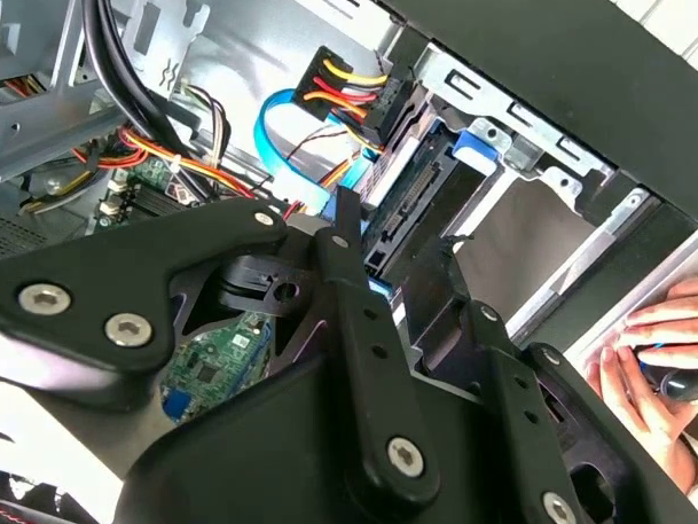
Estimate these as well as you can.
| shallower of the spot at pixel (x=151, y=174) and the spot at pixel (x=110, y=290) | The spot at pixel (x=110, y=290). |
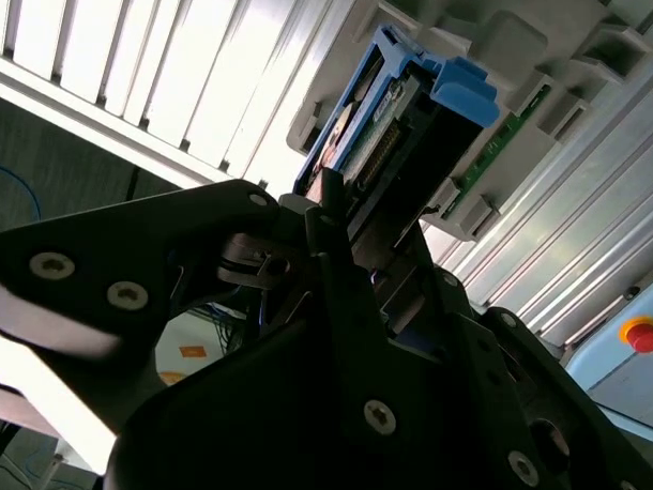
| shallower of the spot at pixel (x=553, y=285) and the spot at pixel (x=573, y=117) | The spot at pixel (x=573, y=117). |
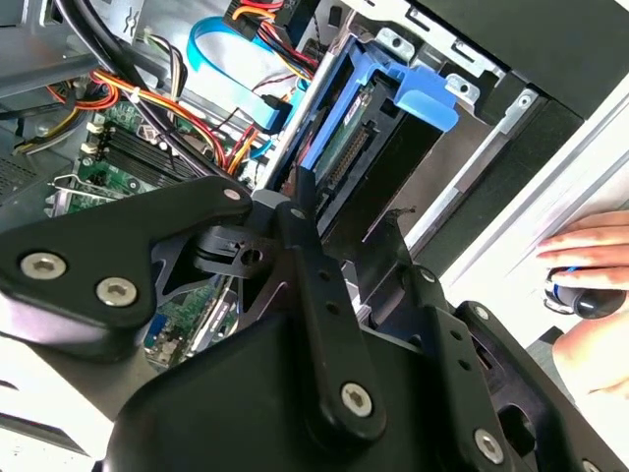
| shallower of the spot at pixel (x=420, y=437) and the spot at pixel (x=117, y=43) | The spot at pixel (x=420, y=437). |
